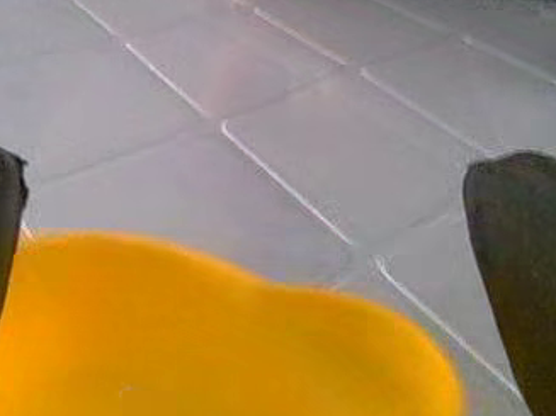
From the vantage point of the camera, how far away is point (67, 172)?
0.898 ft

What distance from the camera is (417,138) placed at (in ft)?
1.125

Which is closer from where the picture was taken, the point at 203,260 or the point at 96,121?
the point at 203,260

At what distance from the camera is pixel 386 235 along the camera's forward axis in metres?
0.275

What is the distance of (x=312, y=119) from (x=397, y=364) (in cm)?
20.2

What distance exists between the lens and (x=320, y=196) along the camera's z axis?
11.37 inches

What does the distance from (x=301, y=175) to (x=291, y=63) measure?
0.116m

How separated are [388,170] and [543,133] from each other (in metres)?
0.103

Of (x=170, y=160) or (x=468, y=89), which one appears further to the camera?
(x=468, y=89)

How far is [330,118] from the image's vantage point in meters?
0.346

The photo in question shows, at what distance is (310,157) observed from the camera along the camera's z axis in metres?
0.313

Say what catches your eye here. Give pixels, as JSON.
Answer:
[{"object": "bowl", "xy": [194, 403]}]

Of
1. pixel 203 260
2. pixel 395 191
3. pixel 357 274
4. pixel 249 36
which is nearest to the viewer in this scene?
pixel 203 260

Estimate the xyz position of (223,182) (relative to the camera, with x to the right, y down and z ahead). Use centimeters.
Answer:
(-2.3, -1.1, 28.5)

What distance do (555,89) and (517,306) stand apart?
0.352 metres

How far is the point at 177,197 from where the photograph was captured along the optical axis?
27.1 centimetres

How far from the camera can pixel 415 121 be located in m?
0.358

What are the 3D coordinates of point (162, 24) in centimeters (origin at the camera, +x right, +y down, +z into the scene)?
(-7.2, -11.4, 41.7)
